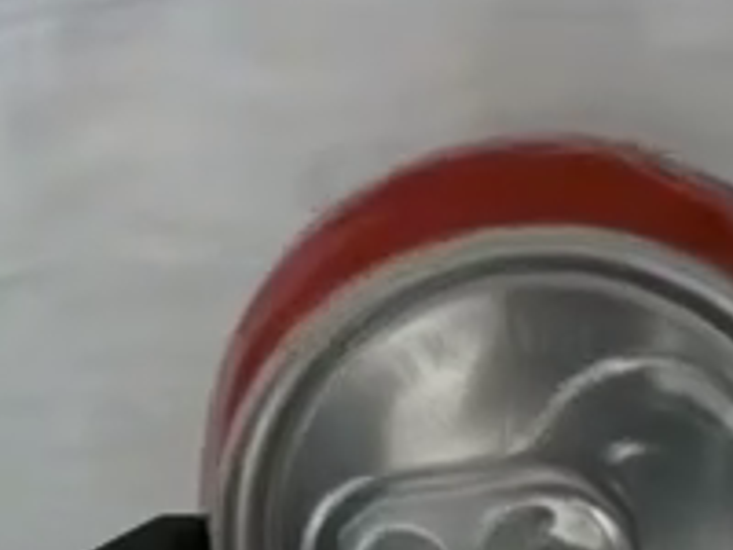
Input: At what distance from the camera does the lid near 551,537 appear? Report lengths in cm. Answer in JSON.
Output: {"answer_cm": 10.0}
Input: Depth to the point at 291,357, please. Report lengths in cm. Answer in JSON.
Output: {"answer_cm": 10.3}
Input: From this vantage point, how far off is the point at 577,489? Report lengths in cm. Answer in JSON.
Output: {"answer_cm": 9.9}
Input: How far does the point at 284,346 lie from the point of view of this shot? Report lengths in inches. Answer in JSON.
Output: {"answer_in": 4.1}
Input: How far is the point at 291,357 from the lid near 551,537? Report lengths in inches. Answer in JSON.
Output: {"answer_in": 1.1}
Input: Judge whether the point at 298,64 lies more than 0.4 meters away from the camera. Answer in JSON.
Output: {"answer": false}
